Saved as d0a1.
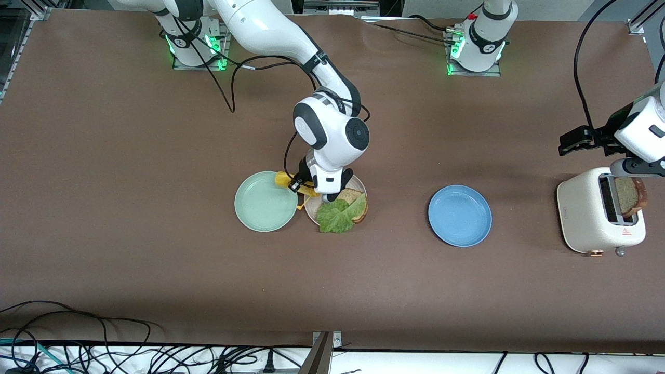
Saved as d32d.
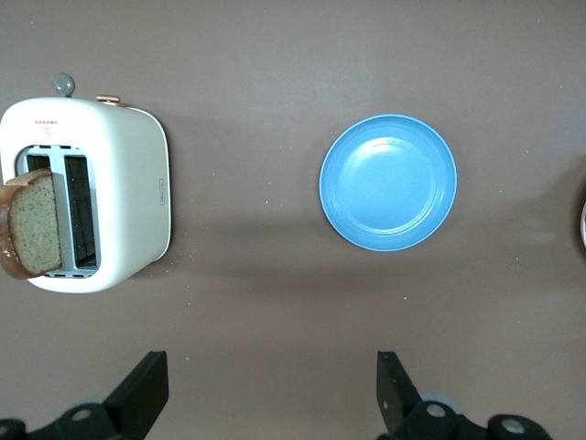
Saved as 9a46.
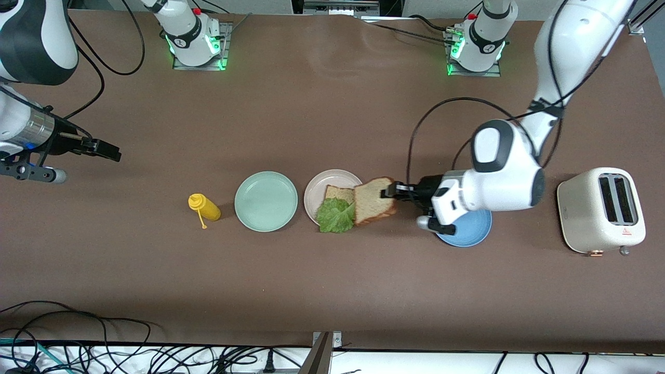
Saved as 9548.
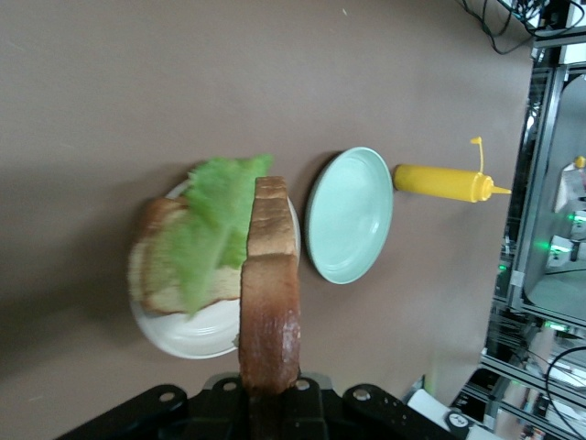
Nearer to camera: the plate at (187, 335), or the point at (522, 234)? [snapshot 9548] The plate at (187, 335) is nearer the lens.
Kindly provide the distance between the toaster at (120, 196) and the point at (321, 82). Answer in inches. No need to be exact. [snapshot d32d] roughly 12 inches
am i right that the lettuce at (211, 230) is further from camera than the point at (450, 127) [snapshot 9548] No
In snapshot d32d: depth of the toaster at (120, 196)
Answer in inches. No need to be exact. Roughly 16 inches from the viewpoint.
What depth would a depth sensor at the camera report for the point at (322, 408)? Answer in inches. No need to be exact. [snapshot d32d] It's about 24 inches away.
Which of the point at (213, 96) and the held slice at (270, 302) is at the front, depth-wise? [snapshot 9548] The held slice at (270, 302).
